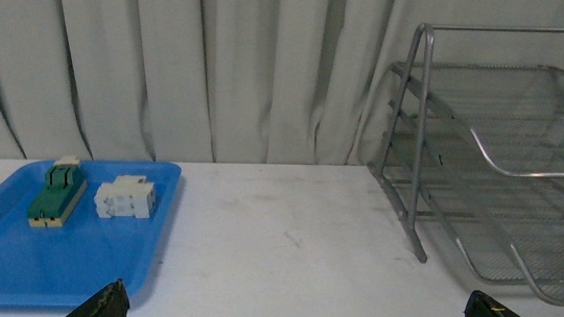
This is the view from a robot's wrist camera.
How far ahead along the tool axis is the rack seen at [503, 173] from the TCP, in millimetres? Approx. 279 millimetres
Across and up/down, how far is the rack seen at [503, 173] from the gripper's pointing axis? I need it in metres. Right 0.233 metres; down 0.108 metres
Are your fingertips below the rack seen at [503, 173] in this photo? Yes
